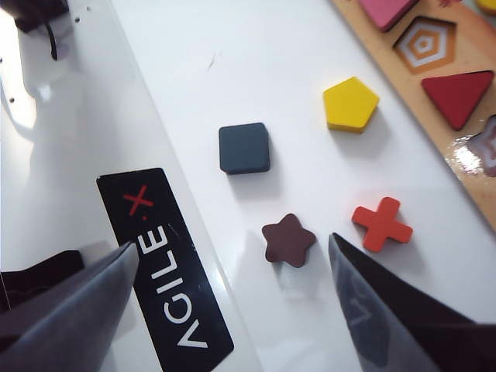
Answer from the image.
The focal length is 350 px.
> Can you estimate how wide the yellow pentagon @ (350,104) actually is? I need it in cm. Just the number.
3.3
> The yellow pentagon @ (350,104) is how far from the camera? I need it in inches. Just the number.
8.9
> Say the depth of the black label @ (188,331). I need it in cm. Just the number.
28.0
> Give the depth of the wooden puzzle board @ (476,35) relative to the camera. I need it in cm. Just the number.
20.4
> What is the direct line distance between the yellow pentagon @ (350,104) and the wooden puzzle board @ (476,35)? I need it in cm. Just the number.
7.8
